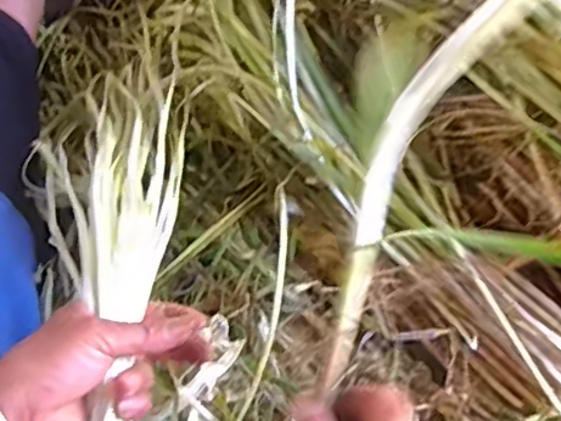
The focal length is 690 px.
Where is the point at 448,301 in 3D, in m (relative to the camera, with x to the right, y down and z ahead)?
(0.135, 0.075, 0.575)

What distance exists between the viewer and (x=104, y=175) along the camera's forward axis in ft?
1.691

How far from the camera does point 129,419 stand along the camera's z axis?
40.5cm

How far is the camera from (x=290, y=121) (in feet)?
1.875

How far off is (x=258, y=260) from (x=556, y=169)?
240 millimetres

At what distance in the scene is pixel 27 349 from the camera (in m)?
0.385

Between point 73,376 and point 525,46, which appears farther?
point 525,46

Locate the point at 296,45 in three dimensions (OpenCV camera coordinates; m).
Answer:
(0.011, -0.132, 0.566)

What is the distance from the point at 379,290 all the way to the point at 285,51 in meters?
0.208

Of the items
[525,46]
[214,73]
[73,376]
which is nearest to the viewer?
[73,376]

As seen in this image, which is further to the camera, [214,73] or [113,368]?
[214,73]

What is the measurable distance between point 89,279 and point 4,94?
1.199 ft

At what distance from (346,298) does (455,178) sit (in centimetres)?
21.3

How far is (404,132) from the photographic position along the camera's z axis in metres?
0.423

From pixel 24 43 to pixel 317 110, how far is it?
0.340 metres

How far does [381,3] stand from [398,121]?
18.2 cm

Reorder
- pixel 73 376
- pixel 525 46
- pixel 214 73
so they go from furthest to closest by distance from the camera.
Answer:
1. pixel 214 73
2. pixel 525 46
3. pixel 73 376

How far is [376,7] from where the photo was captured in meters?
0.572

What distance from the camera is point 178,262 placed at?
0.588m

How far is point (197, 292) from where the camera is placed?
0.586 metres

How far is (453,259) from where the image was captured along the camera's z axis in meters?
0.545

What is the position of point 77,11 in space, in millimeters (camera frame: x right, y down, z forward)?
(-247, -240, 831)
